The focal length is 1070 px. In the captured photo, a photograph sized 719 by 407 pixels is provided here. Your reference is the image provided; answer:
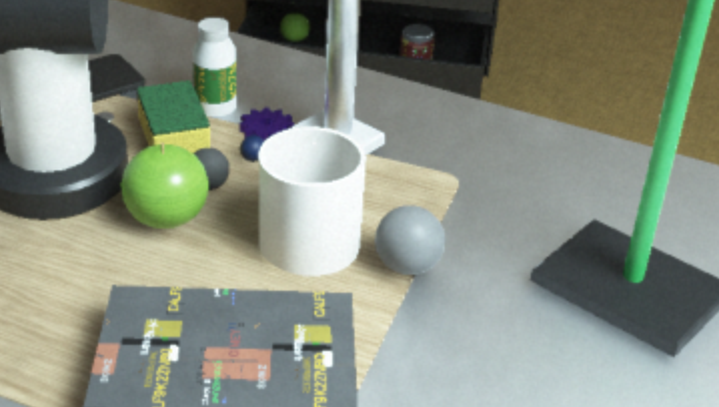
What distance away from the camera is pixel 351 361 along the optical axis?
774 millimetres

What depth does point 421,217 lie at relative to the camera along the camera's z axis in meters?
0.878

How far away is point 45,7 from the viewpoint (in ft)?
2.714

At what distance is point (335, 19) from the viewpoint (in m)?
0.969

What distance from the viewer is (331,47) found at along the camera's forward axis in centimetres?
98.8

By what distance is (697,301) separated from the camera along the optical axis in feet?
2.885

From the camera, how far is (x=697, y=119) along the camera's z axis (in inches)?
95.17
